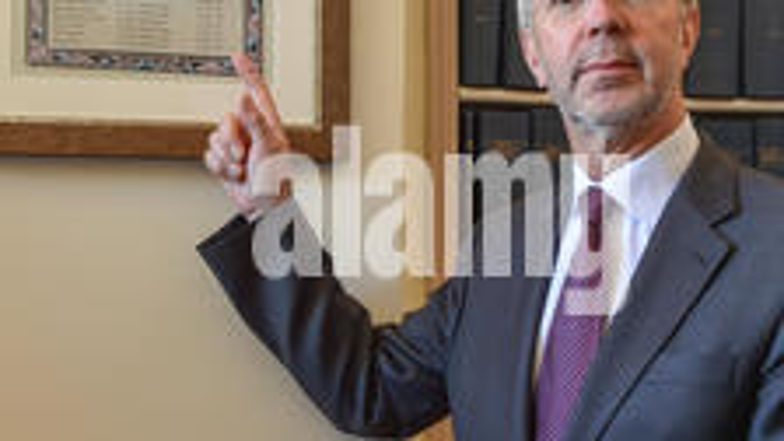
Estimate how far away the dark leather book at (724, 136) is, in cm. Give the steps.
Opposite edges: (696, 126), (754, 126)
True size: about 11.4 cm
Size in the image = 754 - 696 = 58 px
Focal length: about 1000 px
Depth = focal length * true size / size in the image = 1000 * 11.4 / 58 = 196.6 cm
